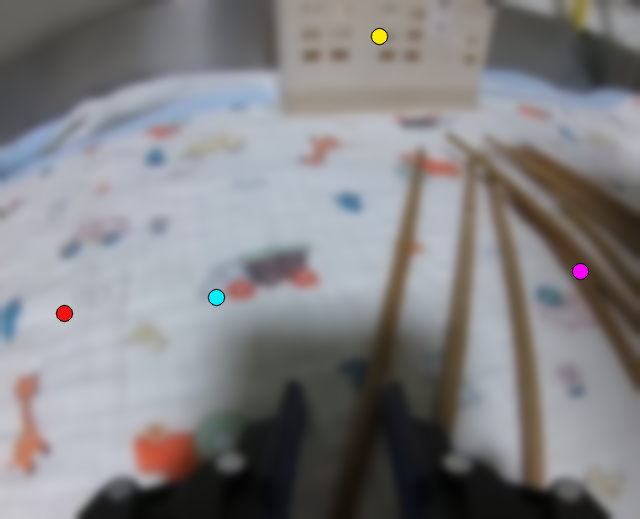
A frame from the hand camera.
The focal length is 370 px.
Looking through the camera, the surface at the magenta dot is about 16.2 cm away.
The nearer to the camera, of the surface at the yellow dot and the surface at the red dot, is the surface at the red dot.
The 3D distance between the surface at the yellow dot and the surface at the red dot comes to 29.0 cm.
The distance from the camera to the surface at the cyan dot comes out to 15.9 cm.
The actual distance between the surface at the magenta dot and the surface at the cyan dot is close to 18.4 cm.
